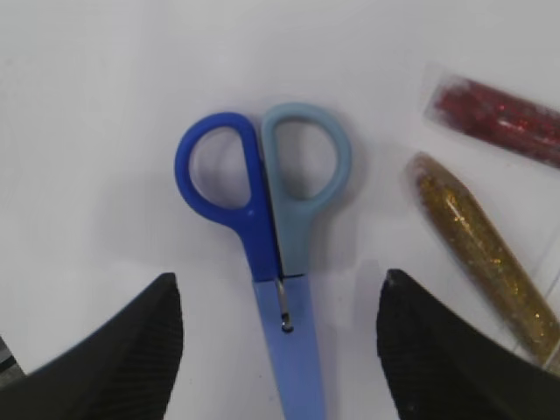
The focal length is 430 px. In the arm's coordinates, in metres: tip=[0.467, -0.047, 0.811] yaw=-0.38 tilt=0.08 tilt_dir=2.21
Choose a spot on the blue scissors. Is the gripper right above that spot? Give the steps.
Blue scissors: at (267, 227)
Going straight down, the gripper lands at: (280, 253)
Error right in the picture ≈ -0.004 m
Error up in the picture ≈ 0.009 m
Picture right, in the arm's axes = (cos(yaw), sin(yaw)) = (cos(-0.38), sin(-0.38)) = (0.929, -0.371)
Picture up, in the arm's axes = (-sin(yaw), cos(yaw)) = (0.371, 0.929)
Move = error right * picture right + error up * picture up = -0.004 * (0.929, -0.371) + 0.009 * (0.371, 0.929) = (0.000, 0.010) m
Goal = tip + move = (0.467, -0.047) + (0.000, 0.010) = (0.467, -0.037) m
Length of the move = sqrt(0.000^2 + 0.010^2) = 0.010 m
Lined up (within 0.02 m)? 0.010 < 0.02, so yes
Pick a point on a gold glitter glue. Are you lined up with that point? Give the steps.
Gold glitter glue: at (481, 254)
Going straight down, the gripper lands at: (280, 253)
Error right in the picture ≈ 0.061 m
Error up in the picture ≈ 0.005 m
Picture right, in the arm's axes = (cos(yaw), sin(yaw)) = (cos(-0.38), sin(-0.38)) = (0.929, -0.371)
Picture up, in the arm's axes = (-sin(yaw), cos(yaw)) = (0.371, 0.929)
Move = error right * picture right + error up * picture up = 0.061 * (0.929, -0.371) + 0.005 * (0.371, 0.929) = (0.059, -0.018) m
Goal = tip + move = (0.467, -0.047) + (0.059, -0.018) = (0.526, -0.065) m
Length of the move = sqrt(0.059^2 + (-0.018)^2) = 0.062 m
Lined up (within 0.02 m)? 0.062 >= 0.02, so no
